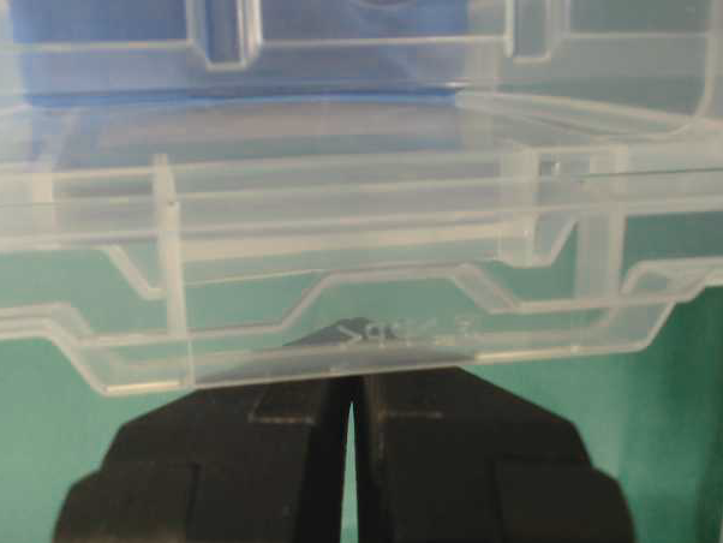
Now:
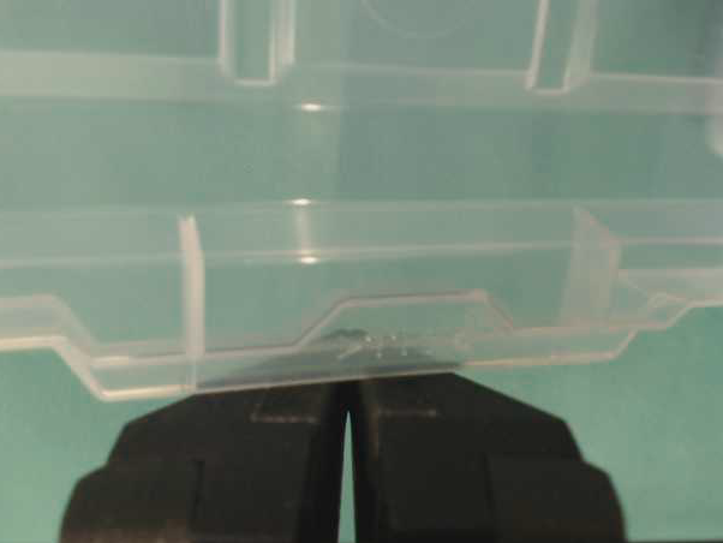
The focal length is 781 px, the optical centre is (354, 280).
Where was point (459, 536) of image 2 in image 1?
on the gripper
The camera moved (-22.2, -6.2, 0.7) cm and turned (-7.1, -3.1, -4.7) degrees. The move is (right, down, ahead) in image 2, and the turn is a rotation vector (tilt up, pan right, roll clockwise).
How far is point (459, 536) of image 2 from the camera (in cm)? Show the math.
Same point in image 1: it moves with the camera, so can't triangulate
Estimated depth ≈ 7.5 cm
